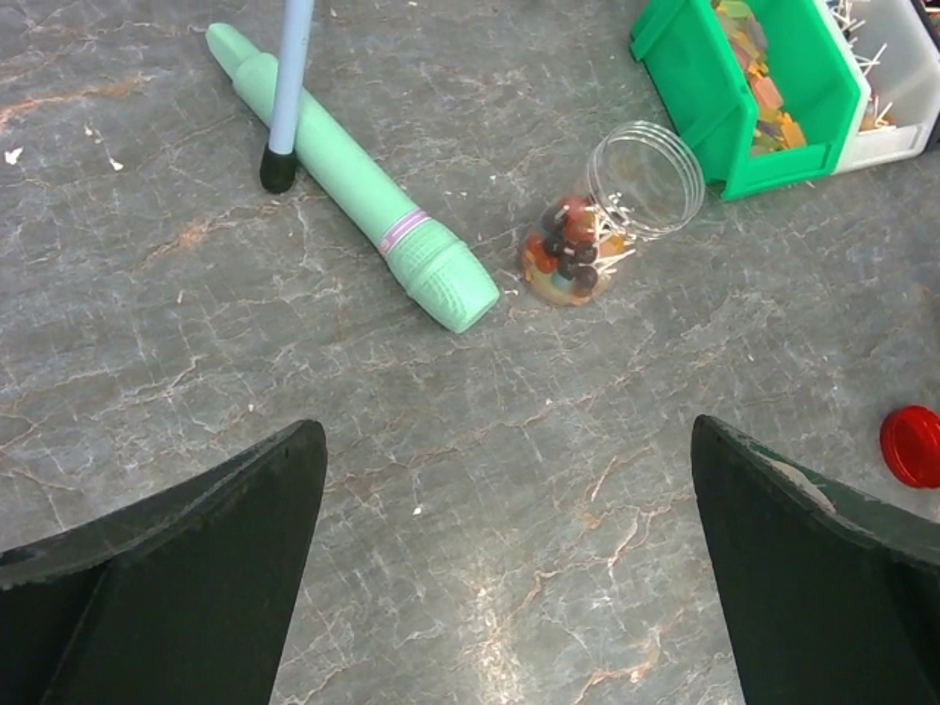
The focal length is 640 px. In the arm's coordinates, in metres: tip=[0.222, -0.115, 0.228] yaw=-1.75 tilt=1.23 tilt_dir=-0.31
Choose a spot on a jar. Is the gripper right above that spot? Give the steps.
Jar: at (630, 201)
Spot straight below the gripper: (378, 513)
Offset right in the image ≈ 0.106 m
Offset up in the image ≈ 0.149 m
Image right, in the arm's axes = (cos(yaw), sin(yaw)) = (cos(-1.75), sin(-1.75)) = (-0.178, -0.984)
Image up, in the arm's axes = (-sin(yaw), cos(yaw)) = (0.984, -0.178)
Move = offset right · image right + offset up · image up = 0.106 · (-0.178, -0.984) + 0.149 · (0.984, -0.178) = (0.128, -0.131) m
New position = tip + move = (0.222, -0.115) + (0.128, -0.131) = (0.350, -0.246) m
Length of the move = √(0.128² + (-0.131)²) = 0.183 m
Lined up (within 0.02 m)? 0.183 ≥ 0.02, so no
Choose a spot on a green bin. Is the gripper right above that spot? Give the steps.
Green bin: at (683, 50)
Spot straight below the gripper: (378, 513)
Offset right in the image ≈ 0.198 m
Offset up in the image ≈ 0.333 m
Image right, in the arm's axes = (cos(yaw), sin(yaw)) = (cos(-1.75), sin(-1.75)) = (-0.178, -0.984)
Image up, in the arm's axes = (-sin(yaw), cos(yaw)) = (0.984, -0.178)
Move = offset right · image right + offset up · image up = 0.198 · (-0.178, -0.984) + 0.333 · (0.984, -0.178) = (0.292, -0.254) m
New position = tip + move = (0.222, -0.115) + (0.292, -0.254) = (0.514, -0.369) m
Length of the move = √(0.292² + (-0.254)²) = 0.387 m
Lined up (within 0.02 m)? 0.387 ≥ 0.02, so no
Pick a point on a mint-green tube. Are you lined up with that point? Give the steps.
Mint-green tube: at (436, 268)
Spot straight below the gripper: (378, 513)
Offset right in the image ≈ 0.019 m
Offset up in the image ≈ 0.130 m
Image right, in the arm's axes = (cos(yaw), sin(yaw)) = (cos(-1.75), sin(-1.75)) = (-0.178, -0.984)
Image up, in the arm's axes = (-sin(yaw), cos(yaw)) = (0.984, -0.178)
Move = offset right · image right + offset up · image up = 0.019 · (-0.178, -0.984) + 0.130 · (0.984, -0.178) = (0.125, -0.042) m
New position = tip + move = (0.222, -0.115) + (0.125, -0.042) = (0.347, -0.157) m
Length of the move = √(0.125² + (-0.042)²) = 0.132 m
Lined up (within 0.02 m)? 0.132 ≥ 0.02, so no
